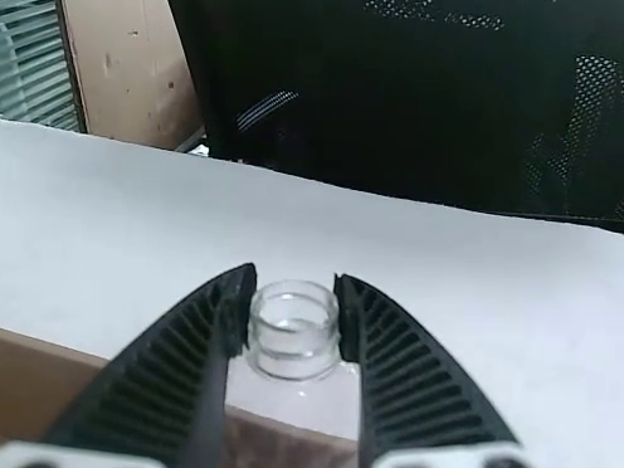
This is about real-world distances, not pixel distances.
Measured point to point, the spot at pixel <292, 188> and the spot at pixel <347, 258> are 75 millimeters apart.
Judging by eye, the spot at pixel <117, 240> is 312 millimeters from the camera.
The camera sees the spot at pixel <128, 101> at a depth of 1187 millimeters.
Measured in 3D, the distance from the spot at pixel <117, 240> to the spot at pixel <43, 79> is 858 millimeters.
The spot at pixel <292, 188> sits 350 millimeters from the camera.
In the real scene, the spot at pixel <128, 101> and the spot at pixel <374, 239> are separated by 1015 millimeters, point to point.
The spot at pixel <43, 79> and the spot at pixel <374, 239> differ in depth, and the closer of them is the spot at pixel <374, 239>.
